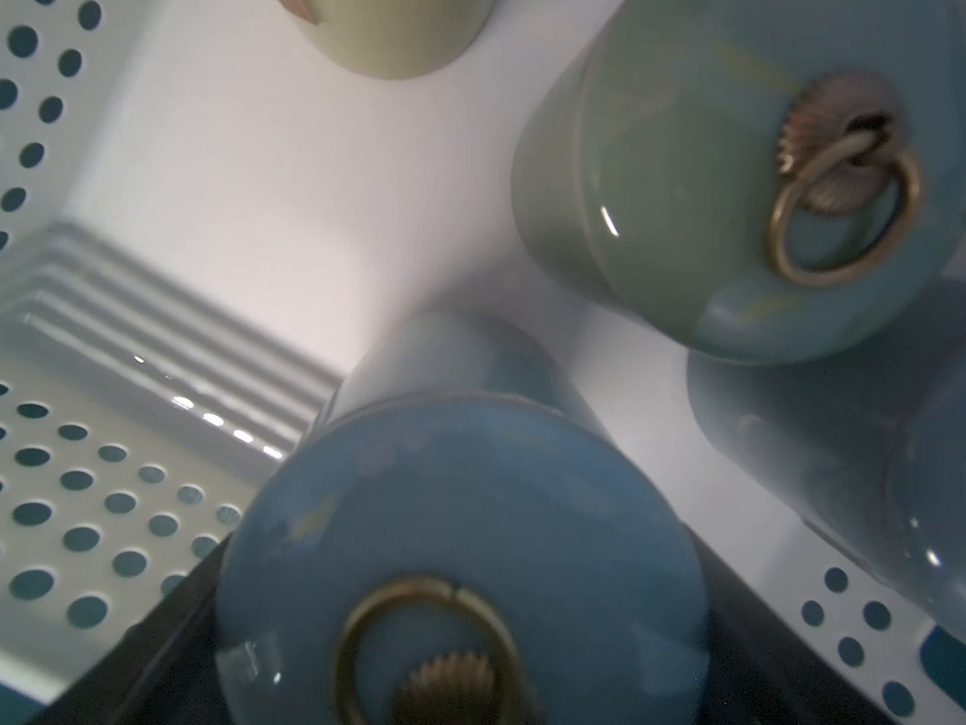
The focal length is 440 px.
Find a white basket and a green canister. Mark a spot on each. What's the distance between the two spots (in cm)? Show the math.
White basket: pixel (274, 185), depth ≈ 16.1 cm
Green canister: pixel (749, 162), depth ≈ 7.7 cm
Difference in the image plane ≈ 11.5 cm
Depth difference = 16.1 − 7.7 = 8.4 cm
Distance = √(difference in the image plane² + depth difference²) = √(11.5² + 8.4²) = 14.2 cm
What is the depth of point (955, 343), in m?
0.10
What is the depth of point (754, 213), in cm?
7.9
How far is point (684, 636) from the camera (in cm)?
6.3
